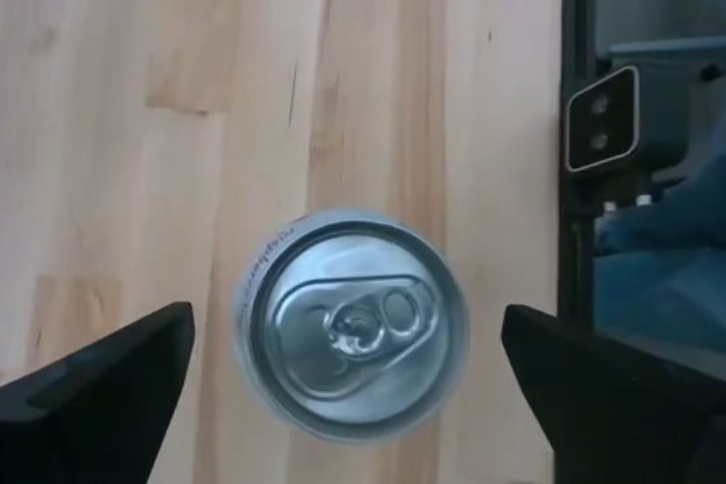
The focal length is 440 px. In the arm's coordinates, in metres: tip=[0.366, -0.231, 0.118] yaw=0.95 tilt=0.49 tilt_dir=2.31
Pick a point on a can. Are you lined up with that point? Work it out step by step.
Can: pixel (350, 319)
Going straight down, the gripper lands at: (350, 321)
Error right in the image ≈ -0.001 m
Error up in the image ≈ 0.001 m
Image right, in the arm's axes = (cos(yaw), sin(yaw)) = (cos(0.95), sin(0.95)) = (0.582, 0.813)
Image up, in the arm's axes = (-sin(yaw), cos(yaw)) = (-0.813, 0.582)
Move = error right × image right + error up × image up = -0.001 × (0.582, 0.813) + 0.001 × (-0.813, 0.582) = (-0.001, 0.000) m
Goal = tip + move = (0.366, -0.231) + (-0.001, 0.000) = (0.365, -0.231) m
Distance to move = √((-0.001)² + 0.000²) = 0.001 m
Lined up (within 0.02 m)? 0.001 < 0.02, so yes
